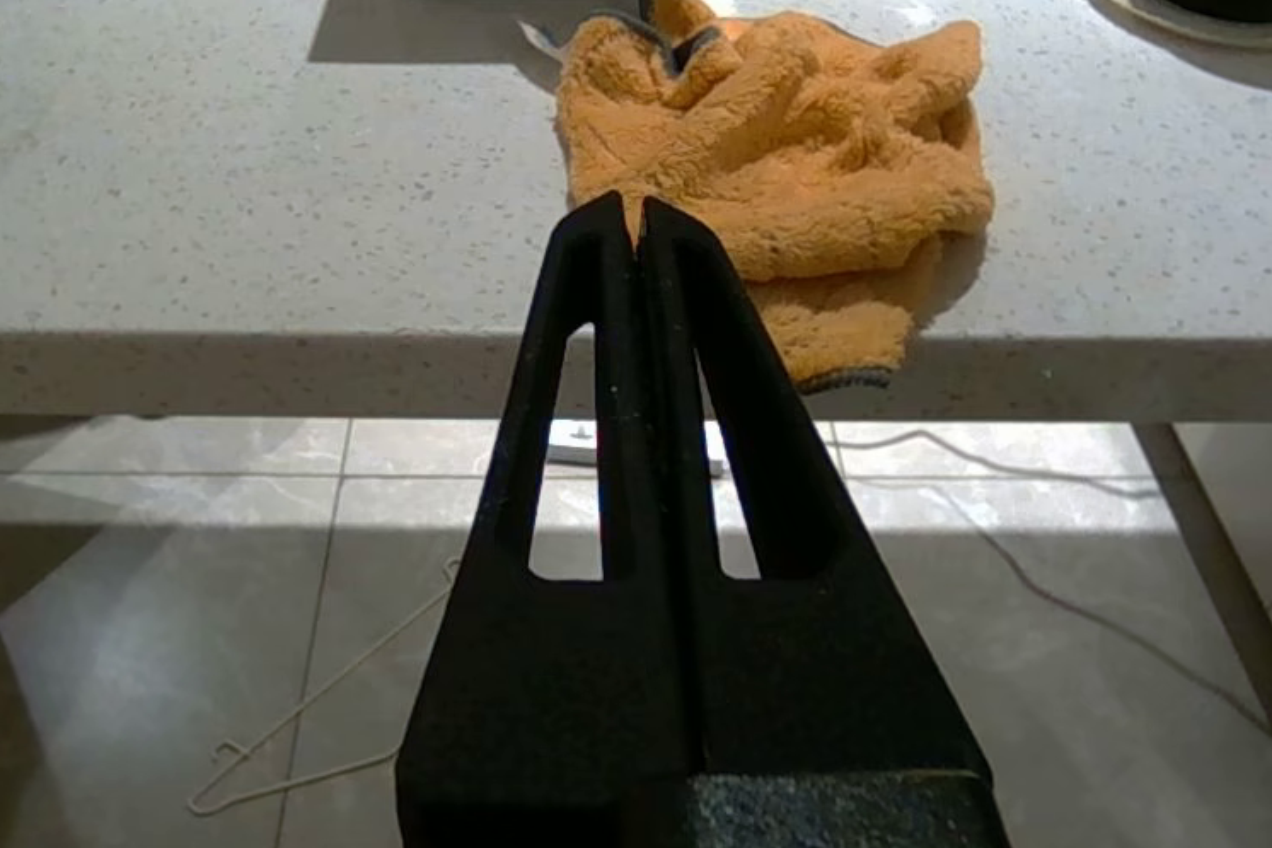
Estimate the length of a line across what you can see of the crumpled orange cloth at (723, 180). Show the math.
Actual span ≈ 13.8 cm
Edges: (564, 154), (986, 223)
Span in pixels = √((986 − 564)² + (223 − 154)²) = 428 px
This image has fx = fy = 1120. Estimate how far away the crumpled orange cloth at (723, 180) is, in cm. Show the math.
Distance = focal length × actual span / span in pixels = 1120 × 13.8 / 428 = 36.1 cm
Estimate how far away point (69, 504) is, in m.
1.424
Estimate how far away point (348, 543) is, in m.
1.371
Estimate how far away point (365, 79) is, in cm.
43.9
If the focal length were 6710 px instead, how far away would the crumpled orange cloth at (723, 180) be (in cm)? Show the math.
Distance = focal length × actual span / span in pixels = 6710 × 13.8 / 428 = 216.4 cm
